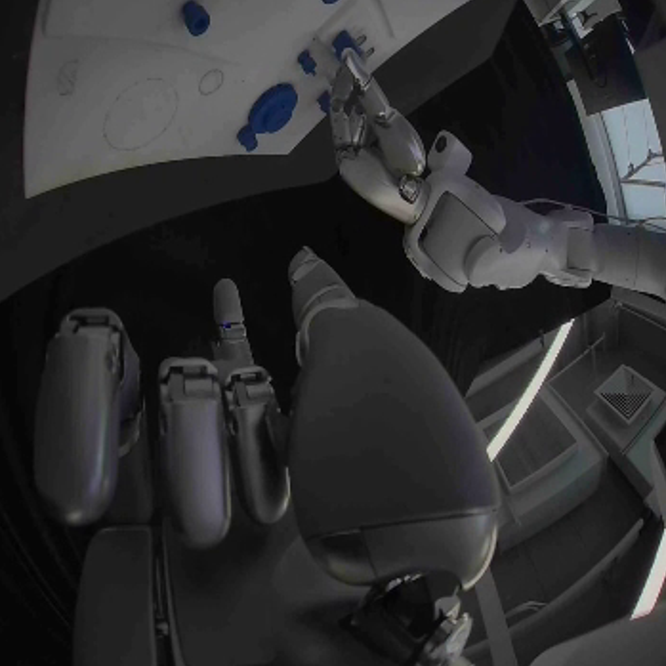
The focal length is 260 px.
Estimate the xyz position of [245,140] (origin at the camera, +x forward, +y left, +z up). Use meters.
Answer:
(0.258, 0.098, 0.184)

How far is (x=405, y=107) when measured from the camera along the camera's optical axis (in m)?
0.570

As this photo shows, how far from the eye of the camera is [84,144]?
106 mm

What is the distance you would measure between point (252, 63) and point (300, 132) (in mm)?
209

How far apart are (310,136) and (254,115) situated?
0.209 metres

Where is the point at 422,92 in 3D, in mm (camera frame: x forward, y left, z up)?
(522, -241, 475)

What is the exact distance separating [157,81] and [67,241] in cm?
17.3

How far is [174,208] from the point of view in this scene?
0.307m

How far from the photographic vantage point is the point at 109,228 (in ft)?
0.703

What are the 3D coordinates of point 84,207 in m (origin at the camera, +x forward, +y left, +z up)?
(0.156, 0.230, 0.099)

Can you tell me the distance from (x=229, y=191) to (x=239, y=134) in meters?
0.165

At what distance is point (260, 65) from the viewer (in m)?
0.180

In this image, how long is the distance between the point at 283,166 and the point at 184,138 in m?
0.302

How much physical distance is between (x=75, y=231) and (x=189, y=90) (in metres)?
0.167

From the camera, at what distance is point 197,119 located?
18.6cm

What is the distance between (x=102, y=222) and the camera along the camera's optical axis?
19.5 centimetres

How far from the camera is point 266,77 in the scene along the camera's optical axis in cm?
19.9

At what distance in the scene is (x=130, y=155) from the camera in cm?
15.6
